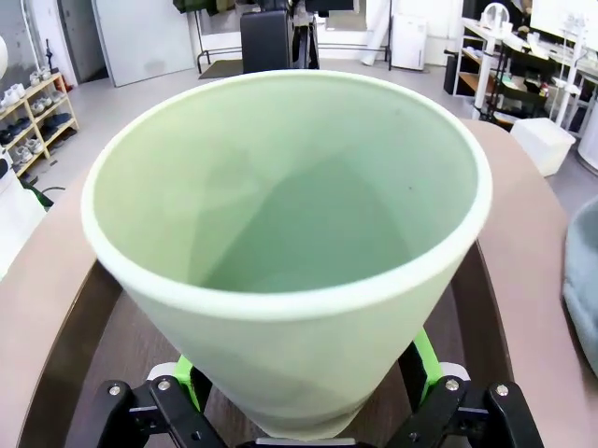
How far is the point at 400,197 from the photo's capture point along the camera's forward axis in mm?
109

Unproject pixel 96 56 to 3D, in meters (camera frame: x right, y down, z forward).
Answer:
(-3.074, -2.620, 3.906)

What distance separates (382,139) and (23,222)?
0.55 metres

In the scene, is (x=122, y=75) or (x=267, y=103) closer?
(x=267, y=103)

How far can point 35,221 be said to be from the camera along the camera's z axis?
42.9 cm

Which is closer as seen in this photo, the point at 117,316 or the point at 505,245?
the point at 117,316

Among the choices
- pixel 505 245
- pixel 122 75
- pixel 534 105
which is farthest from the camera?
pixel 122 75

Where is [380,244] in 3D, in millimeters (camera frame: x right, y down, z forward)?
(29, 4, 123)

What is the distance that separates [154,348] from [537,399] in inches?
9.90

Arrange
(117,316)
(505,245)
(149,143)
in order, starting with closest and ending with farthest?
(149,143)
(117,316)
(505,245)

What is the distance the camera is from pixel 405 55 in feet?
10.17

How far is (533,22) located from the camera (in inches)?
64.99

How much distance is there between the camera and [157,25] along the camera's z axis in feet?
9.71

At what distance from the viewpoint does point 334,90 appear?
0.348ft

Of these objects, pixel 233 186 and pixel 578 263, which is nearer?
pixel 233 186

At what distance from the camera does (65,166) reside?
2142 millimetres

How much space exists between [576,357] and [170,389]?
251 millimetres

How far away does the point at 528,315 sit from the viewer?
0.663ft

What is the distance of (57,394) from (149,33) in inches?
155.42

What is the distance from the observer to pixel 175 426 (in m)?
0.07

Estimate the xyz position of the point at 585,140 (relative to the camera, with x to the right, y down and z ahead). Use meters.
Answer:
(2.144, -0.697, 1.861)

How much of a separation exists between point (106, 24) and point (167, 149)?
13.506 feet

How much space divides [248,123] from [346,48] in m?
3.73
